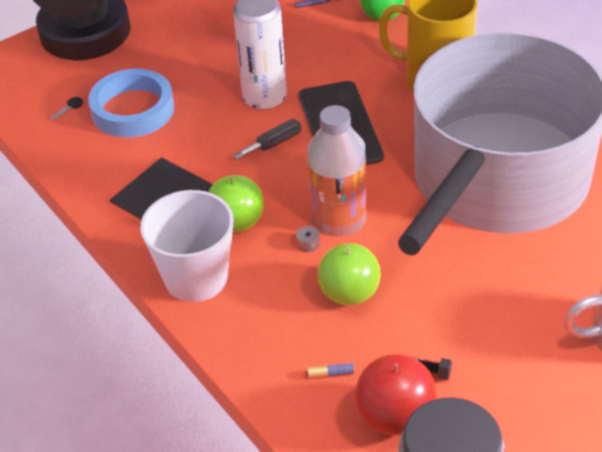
Q: Would you say the spot at 140,351 or the can at 261,53 is farther from the camera?
[a] the spot at 140,351 [b] the can at 261,53
A: a
Q: What's the camera depth reading for the gear at 308,239?
[a] 2.36 metres [b] 1.25 metres [c] 8.49 metres [d] 4.48 metres
A: b
Q: Along the viewing direction, how far away is the screwdriver at 272,137?
[a] 1.96 metres [b] 1.36 metres
A: b
